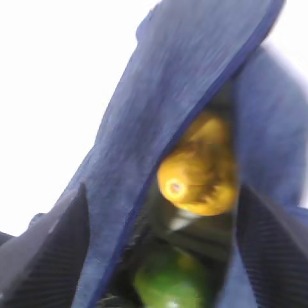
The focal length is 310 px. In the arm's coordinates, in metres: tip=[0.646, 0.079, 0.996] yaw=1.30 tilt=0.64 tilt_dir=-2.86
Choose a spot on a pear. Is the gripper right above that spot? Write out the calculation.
Pear: at (199, 180)
Where the gripper would land: (199, 196)
Error right in the picture ≈ 0.000 m
Error up in the picture ≈ 0.009 m
Picture right, in the arm's axes = (cos(yaw), sin(yaw)) = (cos(1.30), sin(1.30)) = (0.267, 0.964)
Picture up, in the arm's axes = (-sin(yaw), cos(yaw)) = (-0.964, 0.267)
Move = error right × picture right + error up × picture up = 0.000 × (0.267, 0.964) + 0.009 × (-0.964, 0.267) = (-0.009, 0.002) m
Goal = tip + move = (0.646, 0.079) + (-0.009, 0.002) = (0.637, 0.081) m
Length of the move = √((-0.009)² + 0.002²) = 0.009 m
Lined up (within 0.02 m)? 0.009 < 0.02, so yes
